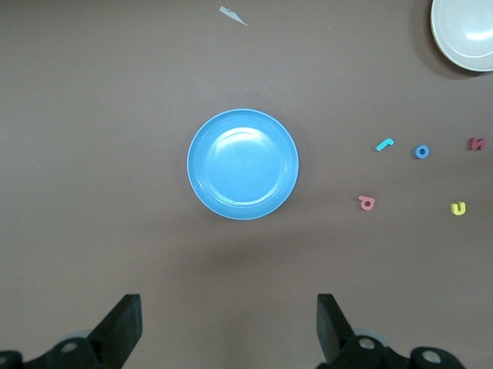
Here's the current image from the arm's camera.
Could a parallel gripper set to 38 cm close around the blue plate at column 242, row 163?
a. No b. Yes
b

